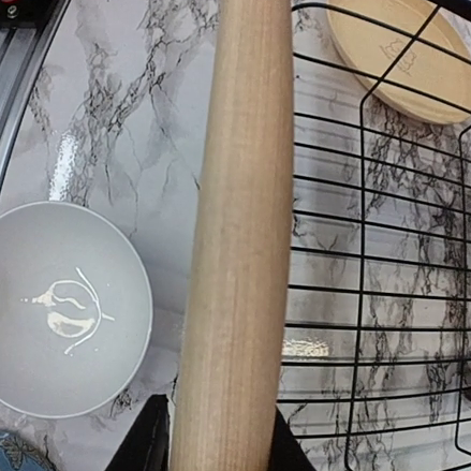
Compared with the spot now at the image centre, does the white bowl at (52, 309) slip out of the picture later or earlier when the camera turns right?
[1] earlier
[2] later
[1] earlier
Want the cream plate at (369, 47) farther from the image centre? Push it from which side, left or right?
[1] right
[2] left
[2] left
